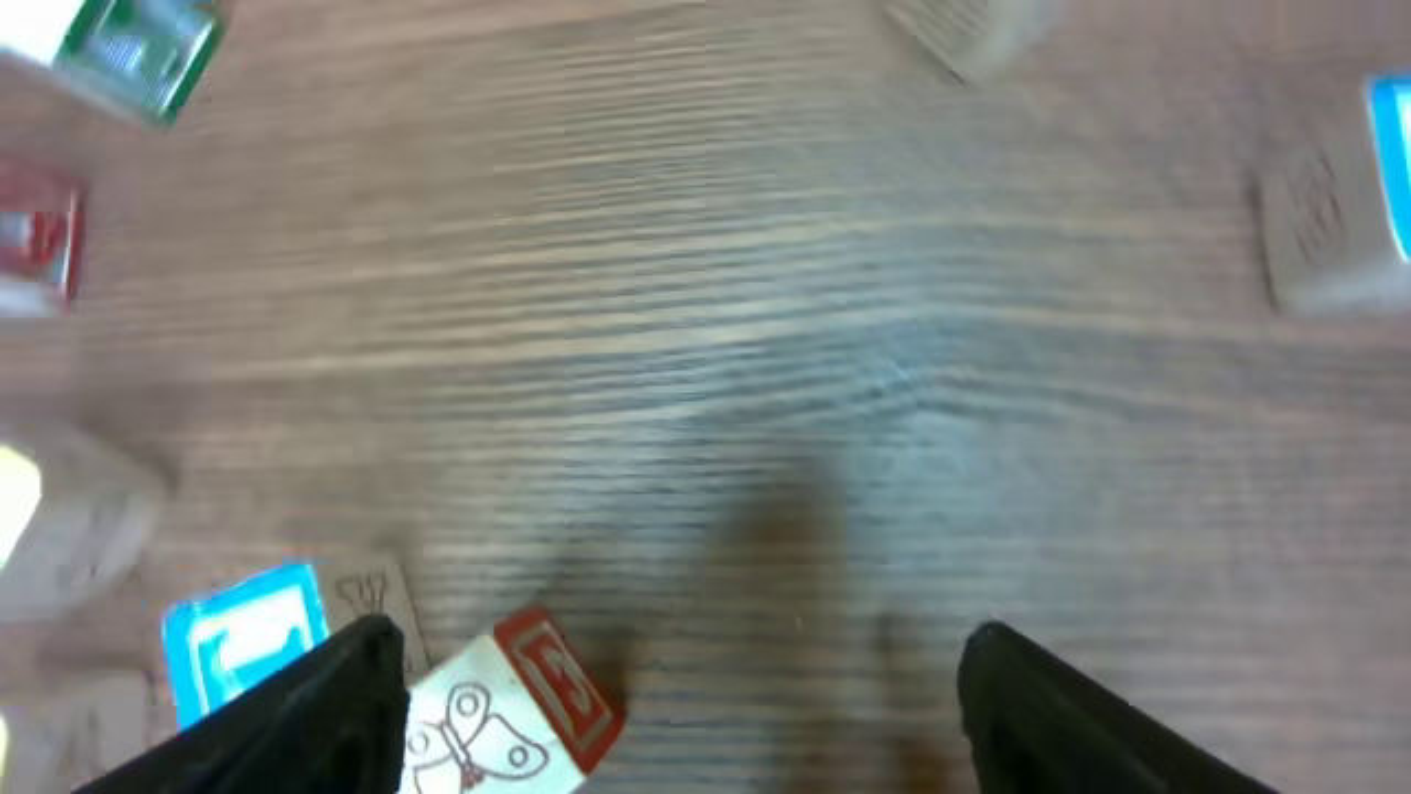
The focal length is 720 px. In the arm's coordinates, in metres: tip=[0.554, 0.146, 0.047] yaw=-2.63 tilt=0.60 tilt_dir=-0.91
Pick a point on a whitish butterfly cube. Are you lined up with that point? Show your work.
Whitish butterfly cube: at (512, 711)
Spot straight below the gripper: (723, 605)
Gap right in the picture ~ -0.033 m
Gap up in the picture ~ -0.015 m
Picture right, in the arm's axes = (cos(yaw), sin(yaw)) = (cos(-2.63), sin(-2.63)) = (-0.872, -0.490)
Picture up, in the arm's axes = (-sin(yaw), cos(yaw)) = (0.490, -0.872)
Move = gap right * picture right + gap up * picture up = -0.033 * (-0.872, -0.490) + (-0.015) * (0.490, -0.872) = (0.021, 0.029) m
New position = tip + move = (0.554, 0.146) + (0.021, 0.029) = (0.575, 0.175) m
Distance to move = sqrt(0.021**2 + 0.029**2) = 0.036 m
Lined up (within 0.02 m)? 0.036 >= 0.02, so no
